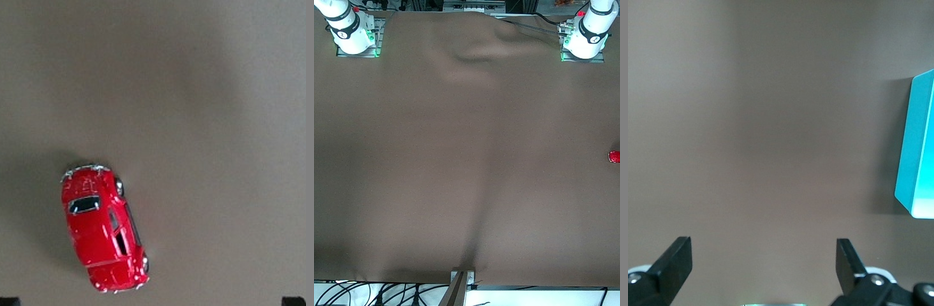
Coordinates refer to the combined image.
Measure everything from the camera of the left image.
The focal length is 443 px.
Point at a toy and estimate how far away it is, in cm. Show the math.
Pixel: (103, 228)
Opposite edges: (81, 166), (123, 290)
Span in the image = sqrt((123 - 81)^2 + (290 - 166)^2) = 131 px
True span: about 10.5 cm
Distance from the camera = focal length * true span / span in the image = 443 * 10.5 / 131 = 35.5 cm
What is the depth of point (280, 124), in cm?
33.0
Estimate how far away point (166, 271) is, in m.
0.38
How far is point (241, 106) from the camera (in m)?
0.33
